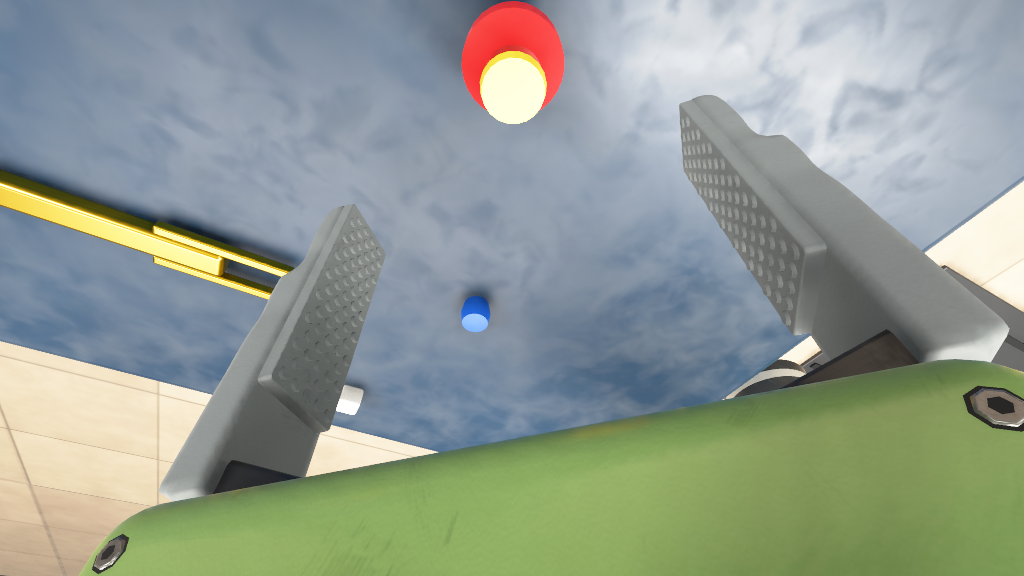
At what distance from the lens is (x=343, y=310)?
0.12 metres

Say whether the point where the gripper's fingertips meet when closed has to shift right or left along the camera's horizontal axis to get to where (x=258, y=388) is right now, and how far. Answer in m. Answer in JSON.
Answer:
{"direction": "left", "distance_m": 0.053}

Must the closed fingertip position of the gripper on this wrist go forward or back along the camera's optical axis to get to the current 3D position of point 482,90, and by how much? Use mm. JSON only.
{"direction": "forward", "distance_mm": 40}

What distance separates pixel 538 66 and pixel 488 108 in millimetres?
26

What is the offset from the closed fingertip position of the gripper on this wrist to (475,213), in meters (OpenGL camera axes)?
(-0.026, 0.019, -0.165)

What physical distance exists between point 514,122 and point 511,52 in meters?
0.03

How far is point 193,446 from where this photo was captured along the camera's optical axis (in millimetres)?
83

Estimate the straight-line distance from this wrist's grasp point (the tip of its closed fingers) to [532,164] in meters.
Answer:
0.15

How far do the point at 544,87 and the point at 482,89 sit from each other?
25 mm

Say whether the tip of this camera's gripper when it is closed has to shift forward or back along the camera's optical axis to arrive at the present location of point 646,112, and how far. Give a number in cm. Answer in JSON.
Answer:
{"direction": "forward", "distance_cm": 12.0}

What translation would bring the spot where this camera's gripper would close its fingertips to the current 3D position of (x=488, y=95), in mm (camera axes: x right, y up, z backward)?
(-11, 47, -42)

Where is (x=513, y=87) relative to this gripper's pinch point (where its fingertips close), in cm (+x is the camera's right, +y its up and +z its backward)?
(-0.1, 4.9, -4.0)

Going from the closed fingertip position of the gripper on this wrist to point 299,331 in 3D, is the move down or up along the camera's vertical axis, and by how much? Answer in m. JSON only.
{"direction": "down", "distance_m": 0.042}

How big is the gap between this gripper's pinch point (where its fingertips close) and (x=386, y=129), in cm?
16.1

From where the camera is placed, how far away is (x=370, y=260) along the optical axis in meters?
0.15

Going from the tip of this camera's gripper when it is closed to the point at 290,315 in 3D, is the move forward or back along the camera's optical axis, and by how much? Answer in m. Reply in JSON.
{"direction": "back", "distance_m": 0.036}

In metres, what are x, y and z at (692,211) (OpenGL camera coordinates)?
(0.123, 0.052, -0.307)

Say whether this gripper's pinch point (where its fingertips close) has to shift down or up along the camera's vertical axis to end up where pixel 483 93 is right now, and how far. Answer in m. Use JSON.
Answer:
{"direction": "up", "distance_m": 0.047}

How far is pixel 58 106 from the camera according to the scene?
0.26 metres

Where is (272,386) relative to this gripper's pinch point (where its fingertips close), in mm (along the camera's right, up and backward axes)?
(-51, -53, 48)
